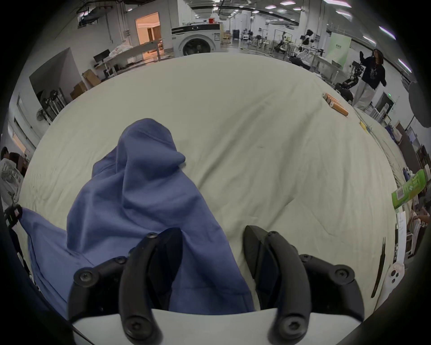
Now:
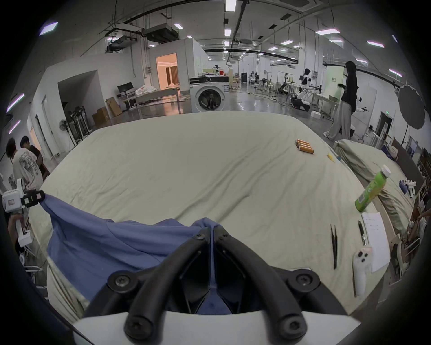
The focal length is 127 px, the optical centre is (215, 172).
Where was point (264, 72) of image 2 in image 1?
[259, 30]
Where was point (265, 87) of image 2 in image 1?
[259, 44]
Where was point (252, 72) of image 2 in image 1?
[245, 29]
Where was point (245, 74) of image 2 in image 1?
[237, 31]
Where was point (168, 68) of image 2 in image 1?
[150, 29]
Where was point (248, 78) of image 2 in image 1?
[240, 35]
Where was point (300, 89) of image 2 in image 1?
[300, 48]
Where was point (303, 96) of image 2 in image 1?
[303, 56]
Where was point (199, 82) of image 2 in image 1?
[183, 31]
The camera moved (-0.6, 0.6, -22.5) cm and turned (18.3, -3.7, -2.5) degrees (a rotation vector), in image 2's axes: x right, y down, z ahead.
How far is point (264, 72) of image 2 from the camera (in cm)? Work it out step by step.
In image 1: (259, 30)
Lens distortion: too large to triangulate
Estimated depth ≈ 531.5 cm
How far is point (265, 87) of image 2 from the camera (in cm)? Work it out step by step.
In image 1: (259, 44)
Lens distortion: too large to triangulate
Estimated depth ≈ 585.2 cm
